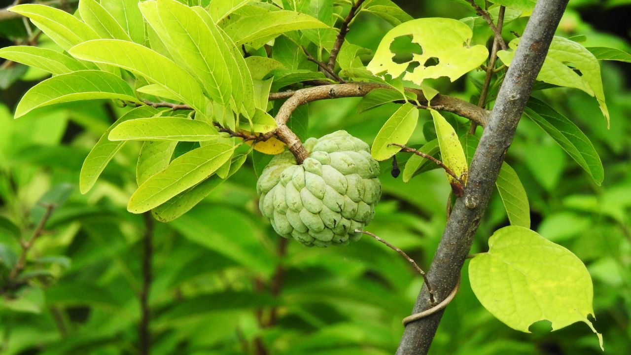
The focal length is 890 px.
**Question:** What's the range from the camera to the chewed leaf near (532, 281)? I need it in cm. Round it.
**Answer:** 55

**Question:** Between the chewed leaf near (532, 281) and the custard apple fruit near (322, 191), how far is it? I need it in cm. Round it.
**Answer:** 14

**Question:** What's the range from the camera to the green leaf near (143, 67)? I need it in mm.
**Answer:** 540

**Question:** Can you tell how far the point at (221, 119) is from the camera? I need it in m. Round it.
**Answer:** 0.58

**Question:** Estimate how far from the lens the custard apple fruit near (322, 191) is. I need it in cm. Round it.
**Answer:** 56

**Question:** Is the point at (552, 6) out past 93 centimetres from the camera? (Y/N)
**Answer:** N

